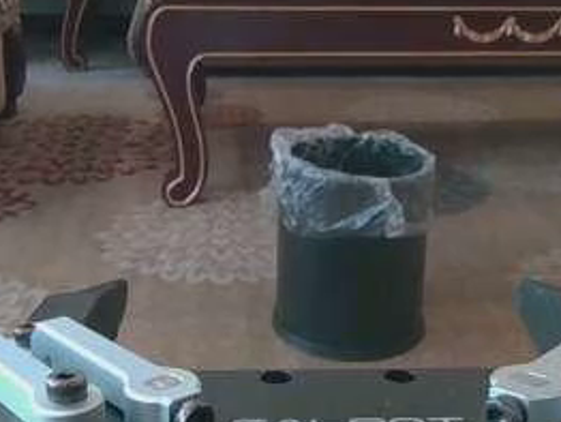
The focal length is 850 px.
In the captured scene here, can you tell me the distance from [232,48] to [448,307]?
64.5cm

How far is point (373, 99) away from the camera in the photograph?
2637 millimetres

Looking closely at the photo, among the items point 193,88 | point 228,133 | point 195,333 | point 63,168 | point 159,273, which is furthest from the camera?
point 228,133

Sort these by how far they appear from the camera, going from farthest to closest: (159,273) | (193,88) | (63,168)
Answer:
(63,168) → (193,88) → (159,273)

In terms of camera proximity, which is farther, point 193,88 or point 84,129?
point 84,129

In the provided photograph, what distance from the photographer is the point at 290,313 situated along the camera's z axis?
1240mm

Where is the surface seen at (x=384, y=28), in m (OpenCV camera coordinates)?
(0.207, -0.364, 1.660)

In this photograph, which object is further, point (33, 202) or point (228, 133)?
point (228, 133)

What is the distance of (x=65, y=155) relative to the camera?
2.060m

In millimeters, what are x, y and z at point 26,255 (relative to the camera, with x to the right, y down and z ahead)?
(-448, 77, 1511)

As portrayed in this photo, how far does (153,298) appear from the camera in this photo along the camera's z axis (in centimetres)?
137.1

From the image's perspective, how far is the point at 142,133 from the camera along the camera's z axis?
7.317 ft

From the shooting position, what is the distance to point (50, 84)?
2.739 m

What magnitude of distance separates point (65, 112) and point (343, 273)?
149.3 centimetres

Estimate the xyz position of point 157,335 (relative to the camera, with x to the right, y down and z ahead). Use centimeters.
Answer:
(-17.9, 17.8, 126.2)

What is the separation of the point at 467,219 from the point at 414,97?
1036 mm

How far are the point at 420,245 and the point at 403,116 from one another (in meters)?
1.302

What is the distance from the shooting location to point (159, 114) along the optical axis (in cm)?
240.2

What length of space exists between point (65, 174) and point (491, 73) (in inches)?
66.19

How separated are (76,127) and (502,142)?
1.142 meters

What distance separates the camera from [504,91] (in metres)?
2.791

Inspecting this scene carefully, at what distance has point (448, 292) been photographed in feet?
4.609
